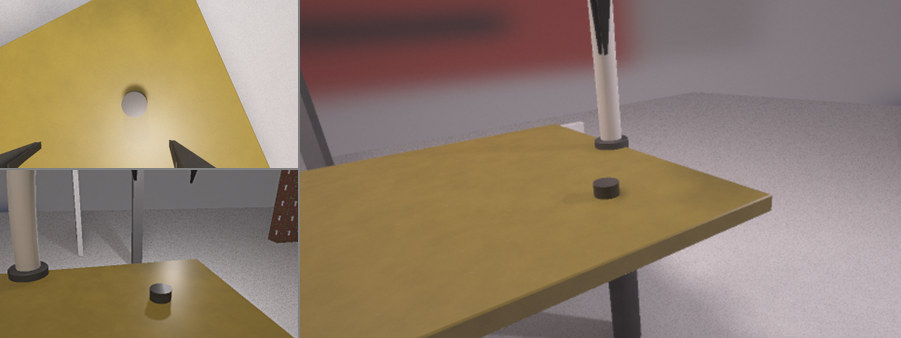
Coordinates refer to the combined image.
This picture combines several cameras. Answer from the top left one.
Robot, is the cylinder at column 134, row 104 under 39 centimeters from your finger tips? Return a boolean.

True

